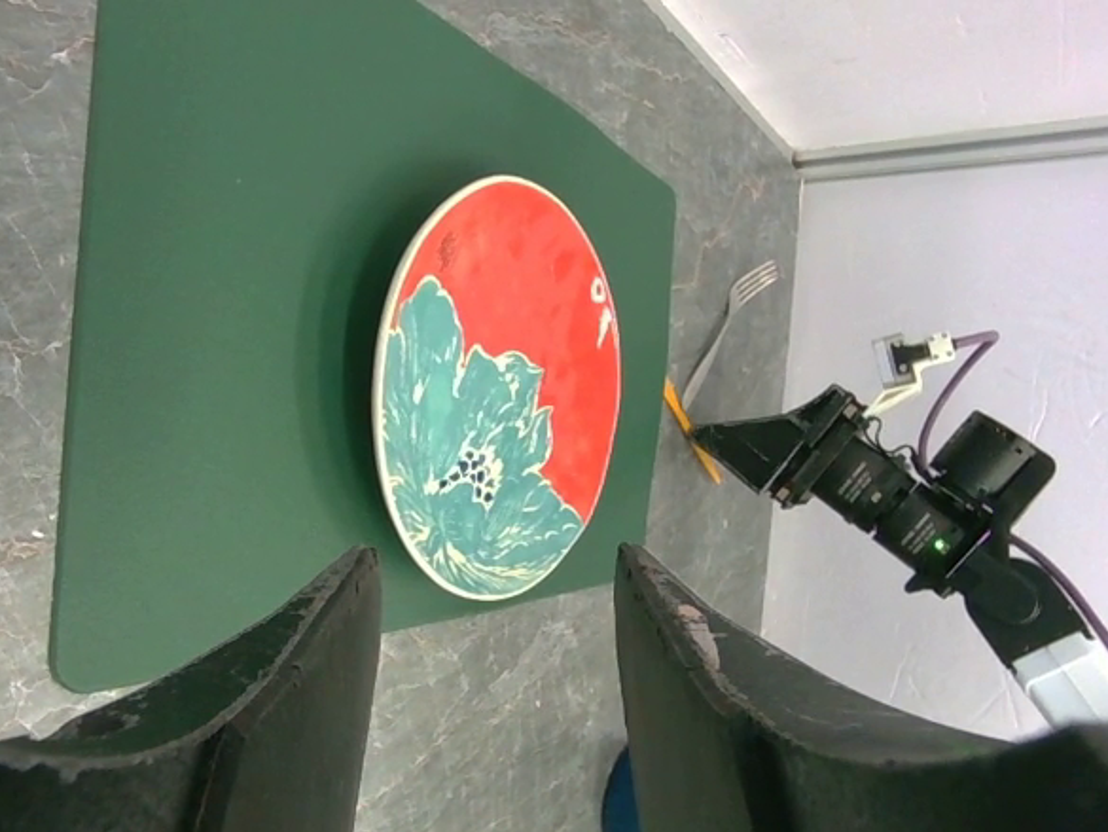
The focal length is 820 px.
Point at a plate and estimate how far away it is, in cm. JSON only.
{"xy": [500, 336], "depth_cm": 43.7}
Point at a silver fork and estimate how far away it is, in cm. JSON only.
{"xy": [756, 279], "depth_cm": 78.6}
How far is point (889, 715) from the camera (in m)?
0.08
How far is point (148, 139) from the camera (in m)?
0.28
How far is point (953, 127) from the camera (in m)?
0.81
